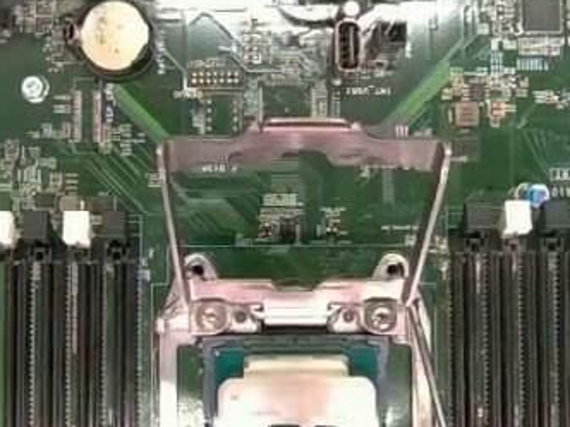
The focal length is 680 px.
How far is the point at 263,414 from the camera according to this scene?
182 mm

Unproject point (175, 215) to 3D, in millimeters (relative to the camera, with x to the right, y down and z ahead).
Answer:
(-31, 0, 191)

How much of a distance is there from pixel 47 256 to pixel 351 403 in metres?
0.09

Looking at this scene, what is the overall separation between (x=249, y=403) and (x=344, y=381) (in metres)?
0.03

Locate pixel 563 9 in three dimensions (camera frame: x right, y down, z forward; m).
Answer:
(0.081, -0.059, 0.197)

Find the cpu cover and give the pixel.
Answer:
[304,148]

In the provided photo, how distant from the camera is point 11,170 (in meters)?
0.19

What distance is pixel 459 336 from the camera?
192 millimetres

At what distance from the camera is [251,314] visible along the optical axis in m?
0.19

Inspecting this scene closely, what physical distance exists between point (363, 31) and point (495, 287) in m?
0.08

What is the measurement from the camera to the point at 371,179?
0.637ft

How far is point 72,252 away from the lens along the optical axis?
0.18 metres

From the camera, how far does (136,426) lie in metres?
0.19

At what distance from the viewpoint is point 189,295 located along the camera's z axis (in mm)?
189

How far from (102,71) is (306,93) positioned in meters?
0.06
